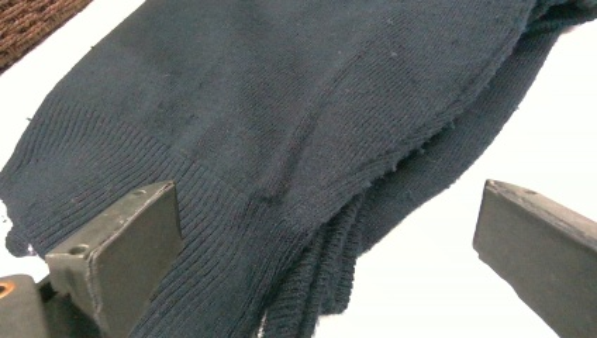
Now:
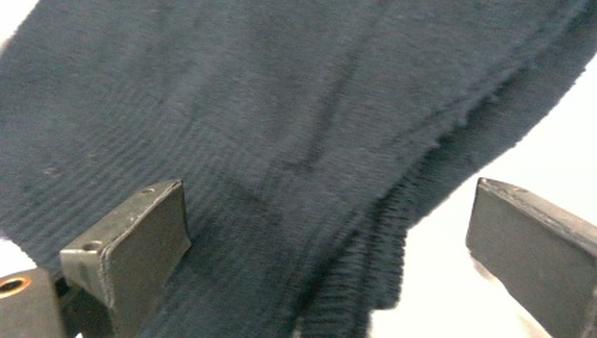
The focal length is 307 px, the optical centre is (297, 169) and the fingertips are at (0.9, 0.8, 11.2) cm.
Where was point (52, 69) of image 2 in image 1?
[81, 119]
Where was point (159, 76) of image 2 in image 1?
[168, 127]
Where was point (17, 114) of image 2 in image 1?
[50, 154]
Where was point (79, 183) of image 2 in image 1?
[97, 210]
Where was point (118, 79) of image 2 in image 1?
[135, 128]
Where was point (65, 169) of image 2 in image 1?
[86, 199]
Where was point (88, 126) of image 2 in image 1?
[107, 164]
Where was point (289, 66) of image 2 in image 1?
[270, 123]
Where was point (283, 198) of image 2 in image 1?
[257, 224]
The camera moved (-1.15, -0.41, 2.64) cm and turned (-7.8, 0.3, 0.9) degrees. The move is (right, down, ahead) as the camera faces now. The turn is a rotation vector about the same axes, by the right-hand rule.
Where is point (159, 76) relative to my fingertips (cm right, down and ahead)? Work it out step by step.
Same point in image 1: (168, 127)
Lens distortion: small
With the camera's turn undone = (168, 127) rotated by (7.8, -0.3, -0.9) degrees = (161, 85)
Disparity in y = 85 − 76 = 9 px, too small to triangulate
Depth by eye ≈ 14.6 cm
Right of the camera = (x − centre x) × depth ÷ focal length = (159 − 297) × 14.6 ÷ 307 = -6.6 cm
Down from the camera = (y − centre y) × depth ÷ focal length = (76 − 169) × 14.6 ÷ 307 = -4.4 cm
From the fingertips = (right, down, depth) − fingertips = (-6.6, -4.4, 14.6) − (0.9, 0.8, 11.2) = (-7.5, -5.2, 3.4) cm
Is that point where the fingertips would close? no
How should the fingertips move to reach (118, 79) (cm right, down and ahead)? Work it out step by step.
Same point in image 1: (135, 128)
Lens distortion: small
With the camera's turn undone = (135, 128) rotated by (7.8, -0.3, -0.9) degrees = (127, 87)
Disparity in x = 127 − 118 = 9 px, too small to triangulate
Depth by eye ≈ 15.2 cm
Right of the camera = (x − centre x) × depth ÷ focal length = (118 − 297) × 15.2 ÷ 307 = -8.9 cm
Down from the camera = (y − centre y) × depth ÷ focal length = (79 − 169) × 15.2 ÷ 307 = -4.5 cm
From the fingertips = (right, down, depth) − fingertips = (-8.9, -4.5, 15.2) − (0.9, 0.8, 11.2) = (-9.8, -5.3, 4.0) cm
Is that point where the fingertips would close? no
